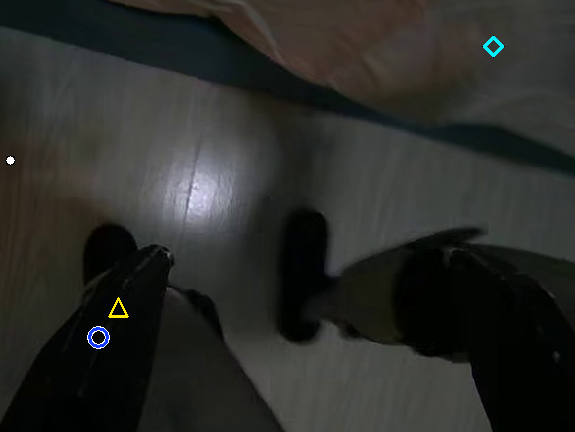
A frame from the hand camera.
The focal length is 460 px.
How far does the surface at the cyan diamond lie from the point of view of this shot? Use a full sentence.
Relative to the camera, the surface at the cyan diamond sits at a depth of 26.5 centimetres.
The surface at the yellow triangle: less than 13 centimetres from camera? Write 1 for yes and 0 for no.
1
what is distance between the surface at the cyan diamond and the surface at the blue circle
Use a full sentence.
From the surface at the cyan diamond to the surface at the blue circle it is 26.9 centimetres.
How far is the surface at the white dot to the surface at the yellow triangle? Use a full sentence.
The surface at the white dot and the surface at the yellow triangle are 54.4 centimetres apart.
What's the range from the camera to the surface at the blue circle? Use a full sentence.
The surface at the blue circle lies at roughly 7.2 centimetres from the camera.
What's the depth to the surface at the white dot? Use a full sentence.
The depth at the surface at the white dot is 52.8 centimetres.
